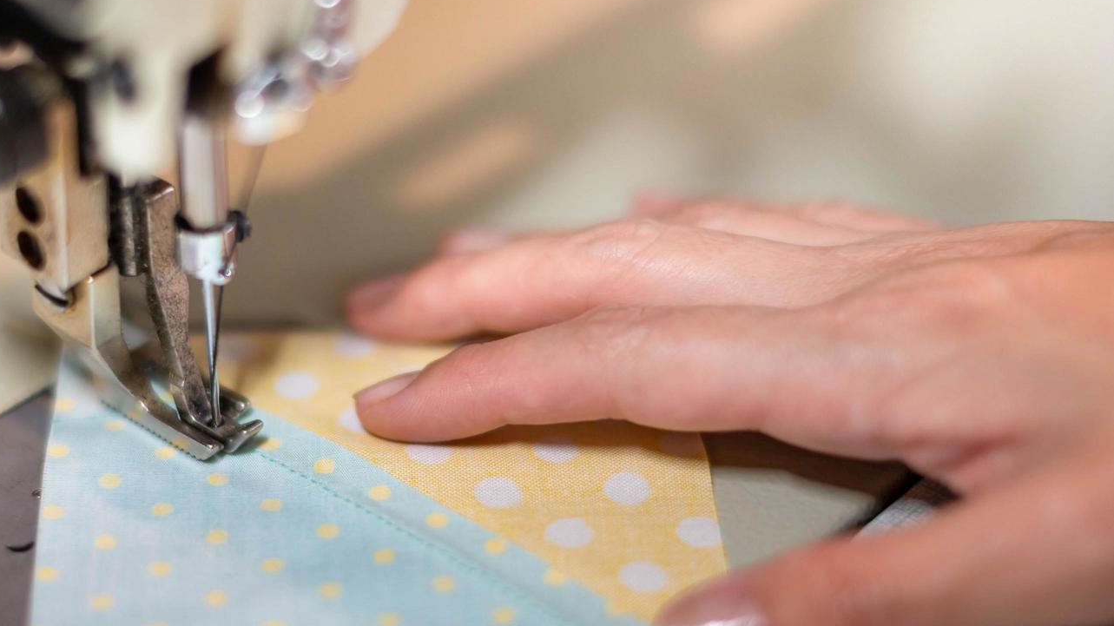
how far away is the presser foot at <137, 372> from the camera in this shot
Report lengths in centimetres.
The presser foot at <137, 372> sits 27.2 centimetres from the camera.
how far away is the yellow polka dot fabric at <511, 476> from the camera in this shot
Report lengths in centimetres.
The yellow polka dot fabric at <511, 476> sits 26.5 centimetres from the camera.
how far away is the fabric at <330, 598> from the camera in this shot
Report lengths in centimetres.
The fabric at <330, 598> sits 24.4 centimetres from the camera.
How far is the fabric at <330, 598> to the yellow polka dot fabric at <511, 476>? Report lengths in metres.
The Euclidean distance from the fabric at <330, 598> to the yellow polka dot fabric at <511, 476> measures 0.035 metres.
